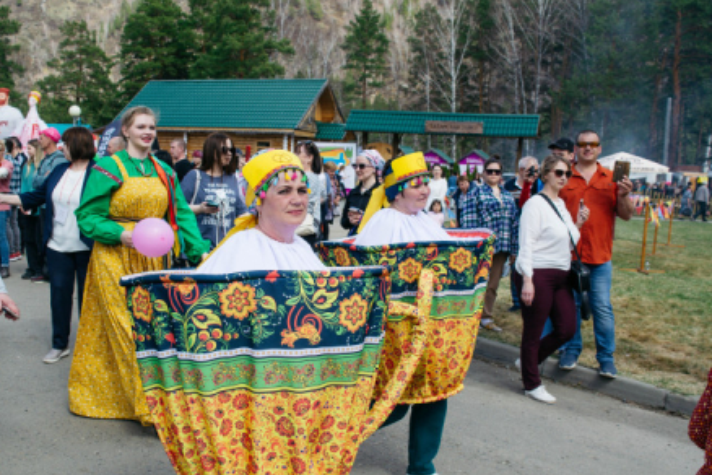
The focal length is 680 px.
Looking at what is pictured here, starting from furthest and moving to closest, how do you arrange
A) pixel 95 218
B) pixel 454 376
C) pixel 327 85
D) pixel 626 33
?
1. pixel 626 33
2. pixel 327 85
3. pixel 95 218
4. pixel 454 376

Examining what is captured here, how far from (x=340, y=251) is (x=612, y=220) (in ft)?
12.6

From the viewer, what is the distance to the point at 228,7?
48.4m

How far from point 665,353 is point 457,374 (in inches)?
171

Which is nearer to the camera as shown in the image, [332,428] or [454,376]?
[332,428]

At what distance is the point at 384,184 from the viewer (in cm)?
412

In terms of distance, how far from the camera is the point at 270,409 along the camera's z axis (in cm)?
218

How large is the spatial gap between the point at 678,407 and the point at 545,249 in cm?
171

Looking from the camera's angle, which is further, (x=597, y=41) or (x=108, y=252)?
(x=597, y=41)

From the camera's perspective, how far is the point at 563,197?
638 cm

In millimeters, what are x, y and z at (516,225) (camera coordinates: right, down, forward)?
(1935, -145, 8258)

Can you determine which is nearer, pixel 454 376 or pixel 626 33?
pixel 454 376

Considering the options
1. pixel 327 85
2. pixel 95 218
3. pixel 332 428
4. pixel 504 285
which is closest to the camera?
pixel 332 428

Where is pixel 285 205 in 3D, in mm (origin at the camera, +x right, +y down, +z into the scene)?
(-281, -125, 2673)

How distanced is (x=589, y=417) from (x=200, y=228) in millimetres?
3665

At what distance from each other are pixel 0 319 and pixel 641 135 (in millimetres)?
47688

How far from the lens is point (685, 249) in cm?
1684

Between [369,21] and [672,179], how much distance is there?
3054cm

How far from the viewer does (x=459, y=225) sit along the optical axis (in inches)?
329

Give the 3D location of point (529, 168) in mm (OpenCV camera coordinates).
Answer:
(2170, -864, 8592)

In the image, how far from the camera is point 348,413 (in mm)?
2296

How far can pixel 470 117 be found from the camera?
890 inches

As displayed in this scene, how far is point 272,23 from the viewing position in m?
65.0
